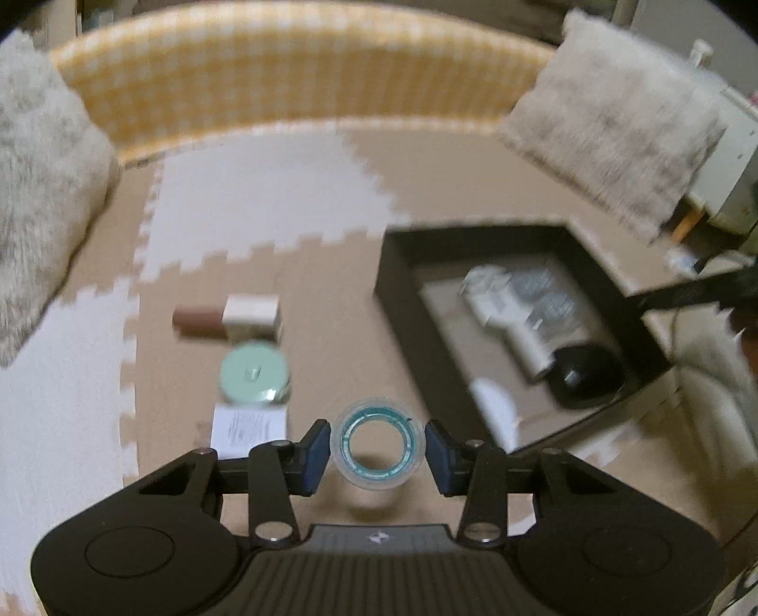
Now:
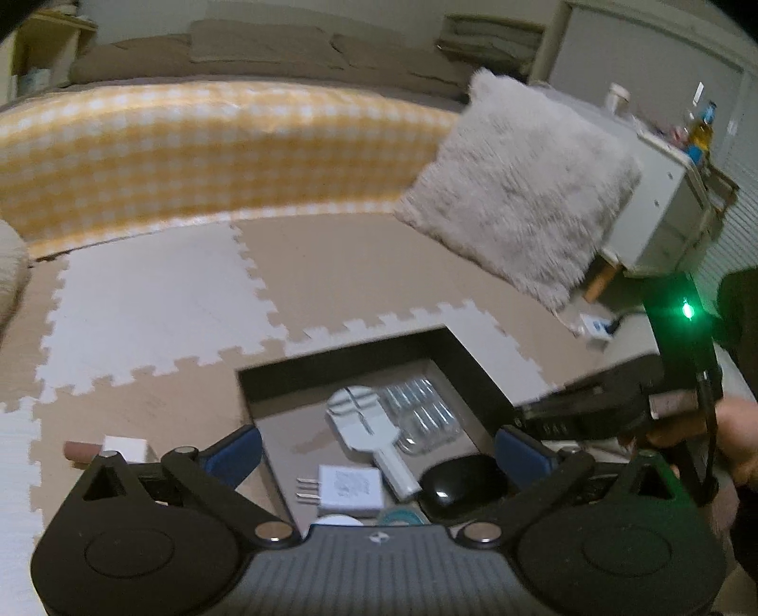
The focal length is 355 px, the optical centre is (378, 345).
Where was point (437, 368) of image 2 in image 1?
[558, 262]
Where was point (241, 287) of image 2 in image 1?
[359, 181]
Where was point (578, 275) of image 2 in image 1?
[668, 211]
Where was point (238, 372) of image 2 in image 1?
[389, 235]
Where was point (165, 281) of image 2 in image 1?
[277, 173]
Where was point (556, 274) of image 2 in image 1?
[649, 207]
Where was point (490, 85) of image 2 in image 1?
[584, 24]
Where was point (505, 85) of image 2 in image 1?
[599, 25]
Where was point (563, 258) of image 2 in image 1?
[656, 192]
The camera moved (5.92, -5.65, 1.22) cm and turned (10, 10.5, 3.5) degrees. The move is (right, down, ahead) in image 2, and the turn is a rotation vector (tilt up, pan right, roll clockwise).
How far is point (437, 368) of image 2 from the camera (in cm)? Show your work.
Match in image 1: (558, 262)
Lens distortion: too large to triangulate
Depth by eye ≈ 35.4 cm
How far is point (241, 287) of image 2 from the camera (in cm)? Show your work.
Match in image 1: (359, 181)
Lens distortion: too large to triangulate
Depth by eye ≈ 41.4 cm
